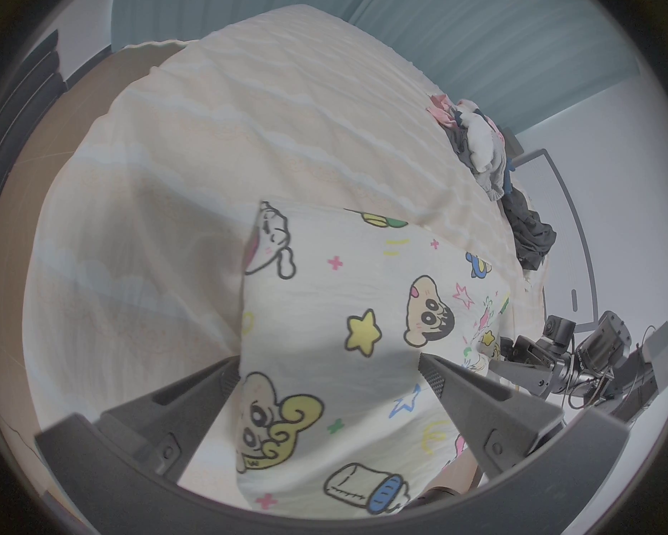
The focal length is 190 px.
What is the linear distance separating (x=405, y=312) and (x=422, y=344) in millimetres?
22

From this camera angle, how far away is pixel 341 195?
14.6cm

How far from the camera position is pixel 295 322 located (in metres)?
0.078

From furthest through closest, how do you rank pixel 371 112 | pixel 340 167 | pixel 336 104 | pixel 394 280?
pixel 371 112
pixel 336 104
pixel 340 167
pixel 394 280

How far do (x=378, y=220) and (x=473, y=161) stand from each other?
0.484 meters

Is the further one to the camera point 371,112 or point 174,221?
point 371,112

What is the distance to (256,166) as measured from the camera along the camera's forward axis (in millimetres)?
116

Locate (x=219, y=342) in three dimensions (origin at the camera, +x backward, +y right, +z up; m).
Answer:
(-0.080, -0.057, -0.038)

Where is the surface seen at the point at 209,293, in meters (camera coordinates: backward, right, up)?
(-0.084, -0.064, -0.013)

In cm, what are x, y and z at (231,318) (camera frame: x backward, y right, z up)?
(-8.6, -5.2, -2.6)

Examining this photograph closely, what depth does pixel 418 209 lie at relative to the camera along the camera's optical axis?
0.198 meters

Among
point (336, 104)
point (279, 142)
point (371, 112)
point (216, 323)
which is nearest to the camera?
point (216, 323)

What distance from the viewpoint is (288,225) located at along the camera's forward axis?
9.2cm

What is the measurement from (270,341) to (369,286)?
0.186 feet

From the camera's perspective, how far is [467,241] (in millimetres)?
249

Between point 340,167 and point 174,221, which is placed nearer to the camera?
point 174,221

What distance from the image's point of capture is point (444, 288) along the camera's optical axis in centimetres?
12.7

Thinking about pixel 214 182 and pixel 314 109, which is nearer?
pixel 214 182

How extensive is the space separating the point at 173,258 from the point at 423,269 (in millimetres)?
150

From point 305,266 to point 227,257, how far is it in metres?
0.044

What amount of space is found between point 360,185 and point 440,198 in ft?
0.496

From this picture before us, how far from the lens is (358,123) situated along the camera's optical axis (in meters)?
0.188

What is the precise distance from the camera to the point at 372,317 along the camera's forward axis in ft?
0.306
